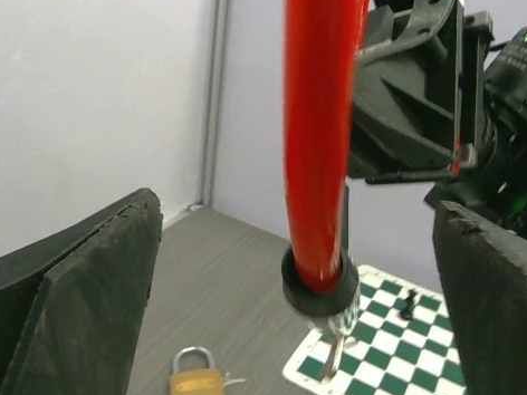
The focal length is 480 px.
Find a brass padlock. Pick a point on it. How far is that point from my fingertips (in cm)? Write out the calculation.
Where the fingertips would meet: pixel (297, 209), depth ≈ 14.9 cm
Brass padlock: pixel (198, 387), depth ≈ 62.4 cm
Ahead = object depth − fingertip depth = 62.4 − 14.9 = 47.5 cm
Right of the fingertips ≈ -14.0 cm
Down from the fingertips ≈ 29.1 cm
Total distance = √(ahead² + right² + down²) = √(47.5² + (-14.0)² + 29.1²) = 57.4 cm
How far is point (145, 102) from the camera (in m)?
0.874
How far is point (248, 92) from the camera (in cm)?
101.6
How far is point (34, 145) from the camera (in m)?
0.687
